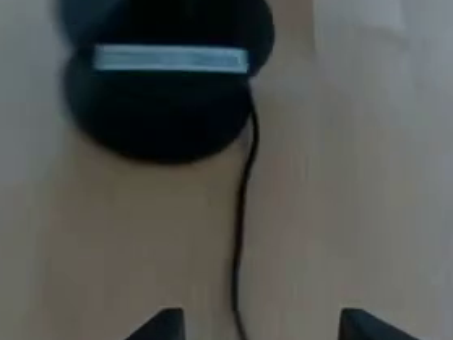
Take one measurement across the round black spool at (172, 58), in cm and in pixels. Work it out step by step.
Actual size ≈ 5.8 cm
Opposite edges: (72, 57), (266, 60)
Size in the image = √((266 − 72)² + (60 − 57)²) = 194 px
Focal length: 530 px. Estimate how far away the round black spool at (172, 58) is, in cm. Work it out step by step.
Distance = focal length × actual size / size in the image = 530 × 5.8 / 194 = 15.8 cm
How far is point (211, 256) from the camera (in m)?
0.162
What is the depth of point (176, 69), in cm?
15.0
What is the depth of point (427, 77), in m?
0.221
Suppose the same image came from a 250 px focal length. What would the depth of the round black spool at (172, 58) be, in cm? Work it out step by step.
Distance = focal length × actual size / size in the image = 250 × 5.8 / 194 = 7.5 cm
